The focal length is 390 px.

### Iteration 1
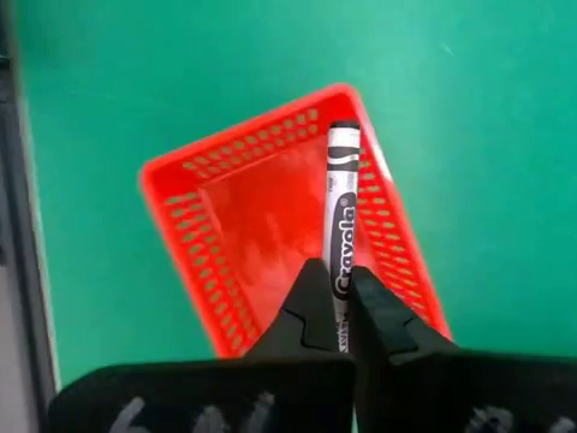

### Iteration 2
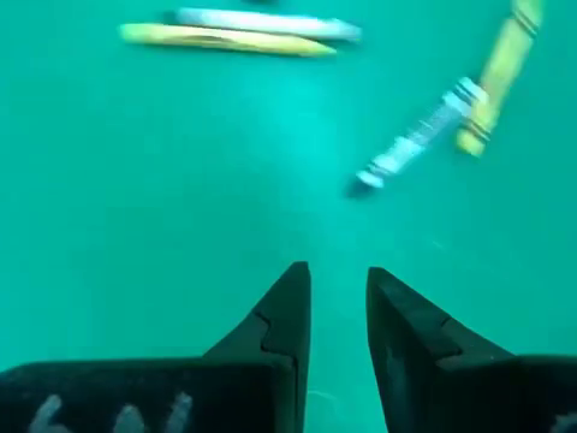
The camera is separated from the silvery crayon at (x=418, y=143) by 185 millimeters.
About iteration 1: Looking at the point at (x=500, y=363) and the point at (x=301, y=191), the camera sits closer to the point at (x=500, y=363).
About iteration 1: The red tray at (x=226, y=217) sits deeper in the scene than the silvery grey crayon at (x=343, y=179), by 143 millimeters.
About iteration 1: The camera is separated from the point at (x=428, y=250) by 245 millimeters.
